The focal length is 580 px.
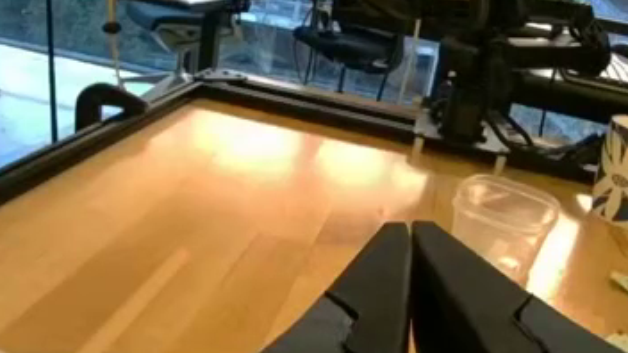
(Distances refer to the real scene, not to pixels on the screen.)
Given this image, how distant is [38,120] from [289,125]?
8.325 feet

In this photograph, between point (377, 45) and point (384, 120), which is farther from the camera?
point (377, 45)

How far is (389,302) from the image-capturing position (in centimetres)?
7.2

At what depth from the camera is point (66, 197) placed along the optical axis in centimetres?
49.5

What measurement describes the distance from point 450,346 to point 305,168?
56.1 centimetres

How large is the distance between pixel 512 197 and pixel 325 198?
178mm

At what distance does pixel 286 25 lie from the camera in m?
3.30

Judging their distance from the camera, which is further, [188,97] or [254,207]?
[188,97]

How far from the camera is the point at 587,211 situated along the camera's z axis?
2.118 ft

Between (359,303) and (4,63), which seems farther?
(4,63)

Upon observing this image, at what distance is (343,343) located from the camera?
0.203ft

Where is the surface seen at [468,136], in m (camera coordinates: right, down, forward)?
(0.202, -0.053, 0.745)

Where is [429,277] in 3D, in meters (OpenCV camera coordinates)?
(0.017, 0.015, 0.084)

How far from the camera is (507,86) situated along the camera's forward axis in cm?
71.2

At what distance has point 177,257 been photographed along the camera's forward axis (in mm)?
439

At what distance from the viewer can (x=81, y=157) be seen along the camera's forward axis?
56.3 centimetres

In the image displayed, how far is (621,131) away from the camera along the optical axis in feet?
1.93

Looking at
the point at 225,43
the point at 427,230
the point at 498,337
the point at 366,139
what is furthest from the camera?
the point at 225,43

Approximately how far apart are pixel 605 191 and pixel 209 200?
0.42m

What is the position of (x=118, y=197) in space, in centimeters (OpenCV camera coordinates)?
(-16.9, 1.7, 50.9)

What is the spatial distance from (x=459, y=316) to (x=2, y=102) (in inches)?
133.96

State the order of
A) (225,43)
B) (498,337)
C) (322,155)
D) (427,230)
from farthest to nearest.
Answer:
(225,43)
(322,155)
(427,230)
(498,337)

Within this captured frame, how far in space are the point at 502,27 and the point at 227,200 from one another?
0.40 meters
